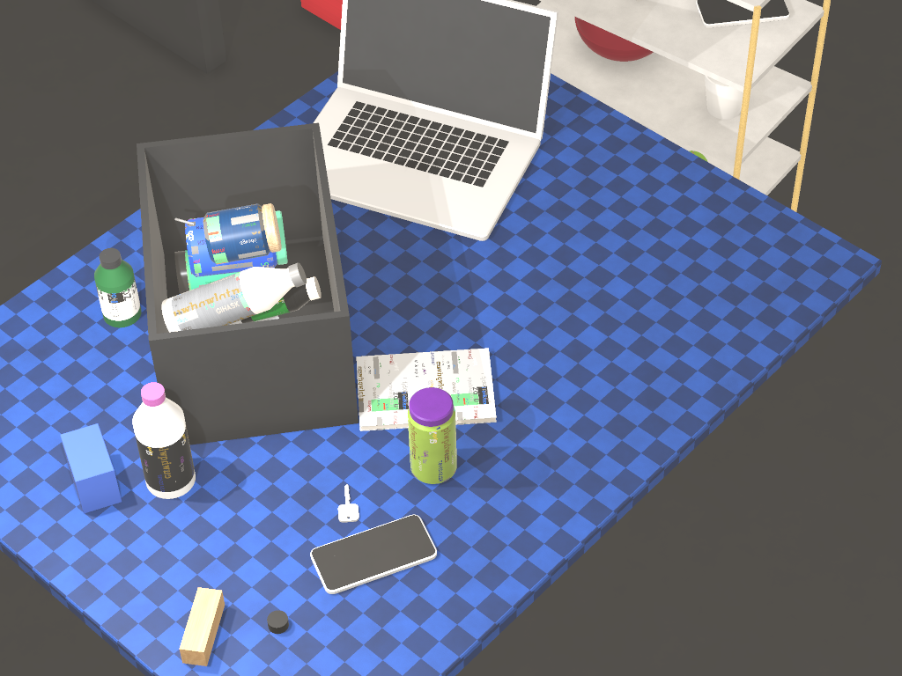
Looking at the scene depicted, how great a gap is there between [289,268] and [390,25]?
2.121ft

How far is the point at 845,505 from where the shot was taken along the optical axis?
11.259 ft

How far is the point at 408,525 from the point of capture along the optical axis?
8.298ft

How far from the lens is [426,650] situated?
2.411m

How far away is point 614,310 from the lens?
9.156ft

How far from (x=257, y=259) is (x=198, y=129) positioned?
1.476 m

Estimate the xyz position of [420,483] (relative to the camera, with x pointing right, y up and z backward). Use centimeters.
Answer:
(-4.1, -19.6, -258.6)

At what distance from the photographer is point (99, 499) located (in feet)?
8.375

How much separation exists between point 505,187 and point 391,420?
48.6cm

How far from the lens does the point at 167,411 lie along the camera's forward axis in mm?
2478

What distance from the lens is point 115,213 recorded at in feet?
13.007

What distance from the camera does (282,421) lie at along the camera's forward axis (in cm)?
263.0

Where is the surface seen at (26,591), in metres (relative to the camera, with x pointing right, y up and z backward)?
(-0.738, -0.440, -3.341)

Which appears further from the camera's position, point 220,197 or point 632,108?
point 632,108

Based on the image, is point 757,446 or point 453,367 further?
point 757,446

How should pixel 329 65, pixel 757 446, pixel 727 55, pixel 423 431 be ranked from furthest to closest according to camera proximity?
pixel 329 65
pixel 757 446
pixel 727 55
pixel 423 431

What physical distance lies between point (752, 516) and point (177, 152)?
1.291m

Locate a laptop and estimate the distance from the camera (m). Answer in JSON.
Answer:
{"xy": [437, 107], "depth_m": 3.063}
